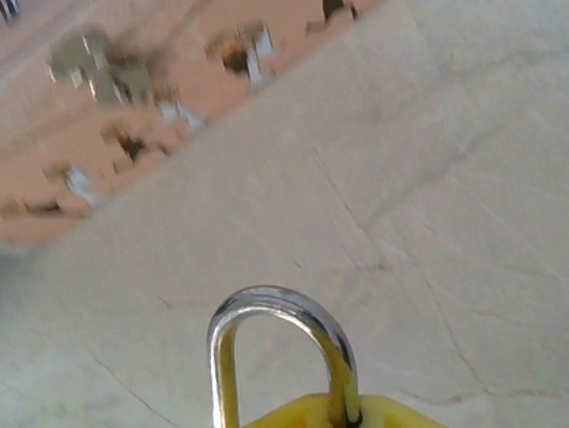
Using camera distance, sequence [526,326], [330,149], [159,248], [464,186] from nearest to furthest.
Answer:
[526,326] < [464,186] < [330,149] < [159,248]

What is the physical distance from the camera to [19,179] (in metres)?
0.225

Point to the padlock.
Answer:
(271, 297)

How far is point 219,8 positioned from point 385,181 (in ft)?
0.288

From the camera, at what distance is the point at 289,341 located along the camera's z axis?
0.209 metres

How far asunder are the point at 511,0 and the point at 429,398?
0.508 feet

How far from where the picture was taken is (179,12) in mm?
188

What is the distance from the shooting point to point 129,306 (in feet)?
0.804

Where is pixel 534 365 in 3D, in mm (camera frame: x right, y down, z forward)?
(83, 51, 169)

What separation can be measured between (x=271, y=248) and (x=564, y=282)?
11.2 centimetres

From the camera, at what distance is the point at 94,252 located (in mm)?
261

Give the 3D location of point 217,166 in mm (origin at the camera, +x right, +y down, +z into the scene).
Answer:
(-30, -21, 243)

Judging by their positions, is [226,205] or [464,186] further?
[226,205]

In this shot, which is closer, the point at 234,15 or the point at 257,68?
the point at 234,15

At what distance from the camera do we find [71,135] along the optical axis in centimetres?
21.6

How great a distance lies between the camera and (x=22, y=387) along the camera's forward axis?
0.853 feet

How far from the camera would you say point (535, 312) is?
173 mm

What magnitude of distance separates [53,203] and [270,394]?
13.0cm
